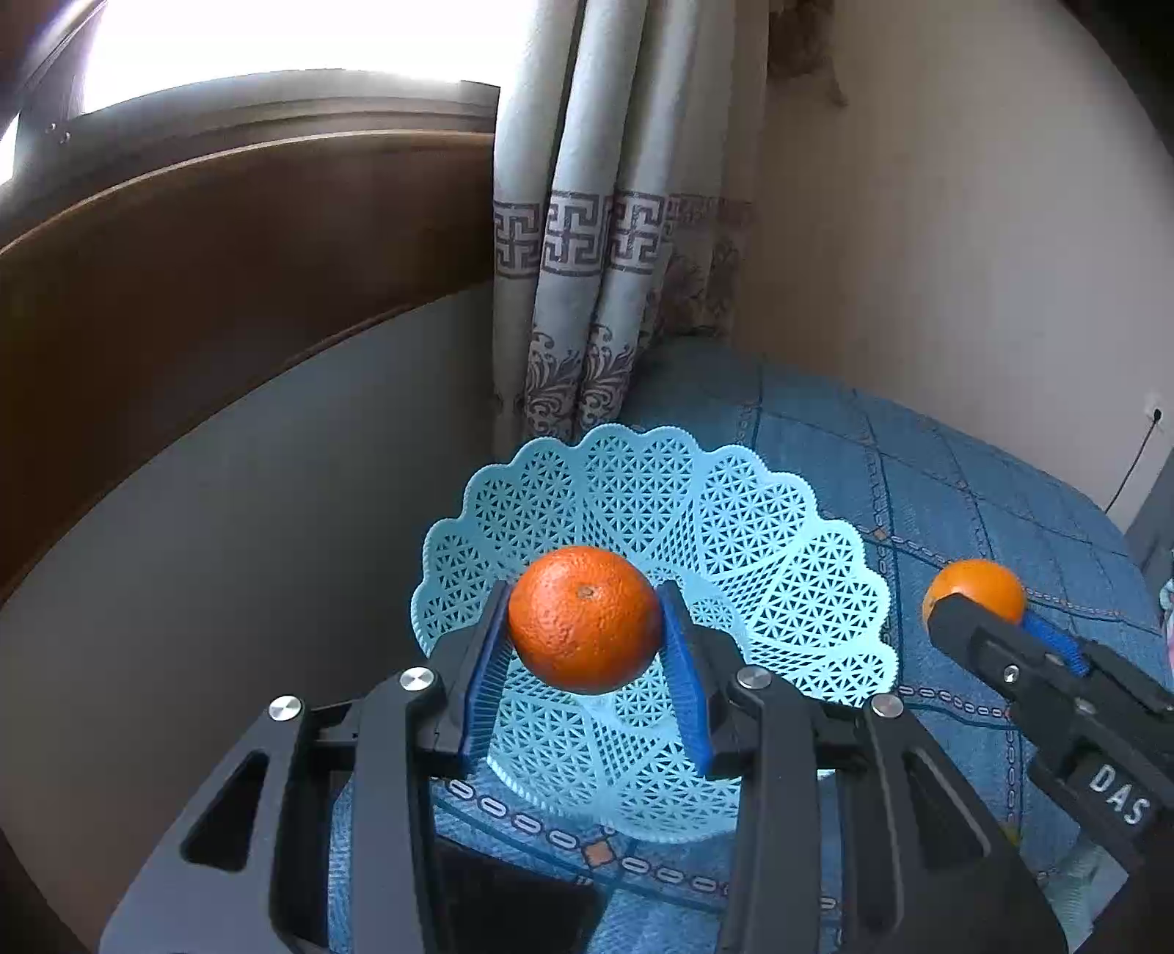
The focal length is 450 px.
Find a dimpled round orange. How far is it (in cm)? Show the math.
Pixel: (585, 614)
Edge pixels: (512, 636), (657, 603)
Span in the image = √((657 - 512)² + (636 - 603)²) = 149 px
Actual span ≈ 3.5 cm
Depth = focal length × actual span / span in the image = 450 × 3.5 / 149 = 10.6 cm
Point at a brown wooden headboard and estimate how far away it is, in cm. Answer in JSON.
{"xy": [230, 276], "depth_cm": 13.7}
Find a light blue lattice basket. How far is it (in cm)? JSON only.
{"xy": [764, 571], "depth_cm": 23.7}
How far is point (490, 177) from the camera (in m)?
0.26
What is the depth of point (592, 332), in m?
0.27
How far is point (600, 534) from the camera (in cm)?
25.6
